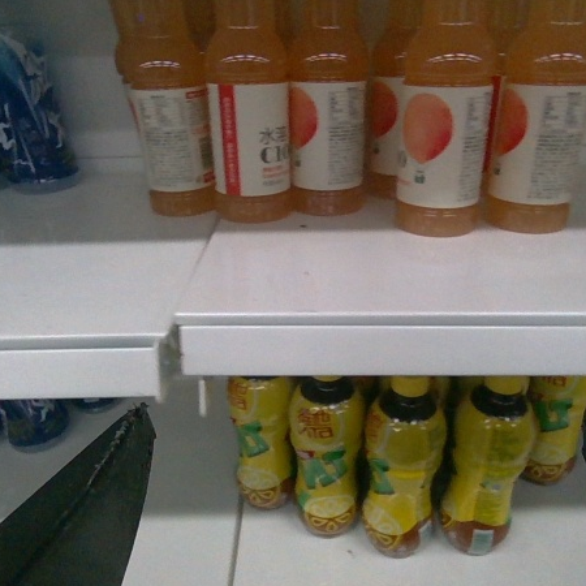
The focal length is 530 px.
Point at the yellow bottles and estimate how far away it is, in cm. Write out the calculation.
Location: (397, 456)
Opposite edges: (367, 465), (438, 467)
Span in pixels = sqrt((438 - 367)^2 + (467 - 465)^2) = 71 px
Real span: about 5.8 cm
Depth = focal length * real span / span in pixels = 530 * 5.8 / 71 = 43.3 cm
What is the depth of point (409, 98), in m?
0.359
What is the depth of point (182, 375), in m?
0.310
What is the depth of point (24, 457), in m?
0.614
